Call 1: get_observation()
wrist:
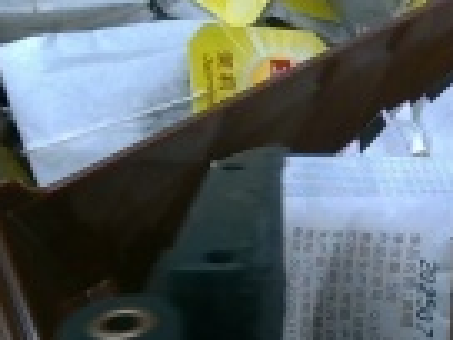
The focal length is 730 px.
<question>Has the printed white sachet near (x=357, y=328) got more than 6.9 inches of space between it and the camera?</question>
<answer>No</answer>
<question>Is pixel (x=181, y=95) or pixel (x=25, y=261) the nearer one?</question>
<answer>Pixel (x=25, y=261)</answer>
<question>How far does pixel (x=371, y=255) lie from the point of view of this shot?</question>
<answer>About 4.1 inches</answer>
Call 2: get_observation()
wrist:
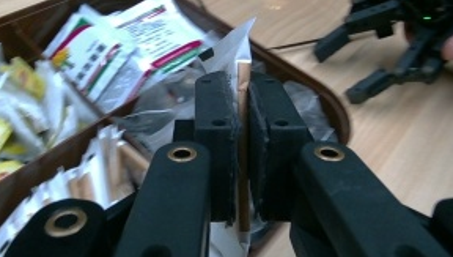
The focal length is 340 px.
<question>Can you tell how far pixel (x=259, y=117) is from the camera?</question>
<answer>About 3.6 inches</answer>
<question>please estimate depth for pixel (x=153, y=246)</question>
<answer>About 2.1 inches</answer>
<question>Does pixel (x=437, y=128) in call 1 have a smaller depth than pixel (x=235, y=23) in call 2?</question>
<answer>Yes</answer>
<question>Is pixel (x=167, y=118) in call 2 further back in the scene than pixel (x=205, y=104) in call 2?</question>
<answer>Yes</answer>
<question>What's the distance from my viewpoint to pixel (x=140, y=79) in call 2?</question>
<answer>About 10.0 inches</answer>
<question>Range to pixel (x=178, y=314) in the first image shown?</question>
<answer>About 2.9 inches</answer>
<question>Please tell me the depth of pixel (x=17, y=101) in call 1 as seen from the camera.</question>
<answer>About 5.5 inches</answer>
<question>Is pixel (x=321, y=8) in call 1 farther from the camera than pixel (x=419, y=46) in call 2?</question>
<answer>No</answer>
